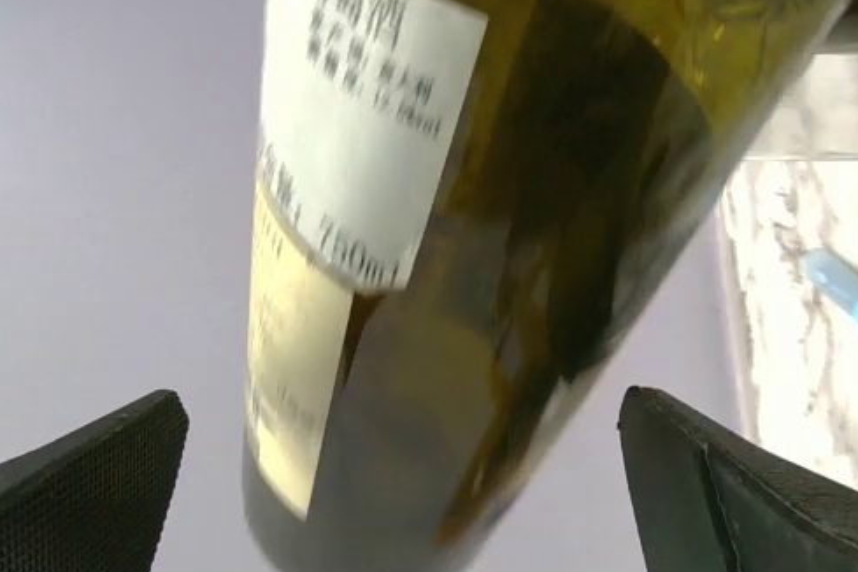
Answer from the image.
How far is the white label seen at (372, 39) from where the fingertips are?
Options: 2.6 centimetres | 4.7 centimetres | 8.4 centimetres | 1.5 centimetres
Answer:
8.4 centimetres
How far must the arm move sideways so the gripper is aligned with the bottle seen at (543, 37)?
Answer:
1.8 centimetres right
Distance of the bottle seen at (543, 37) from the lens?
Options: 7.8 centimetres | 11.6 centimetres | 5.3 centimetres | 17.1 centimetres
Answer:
7.8 centimetres
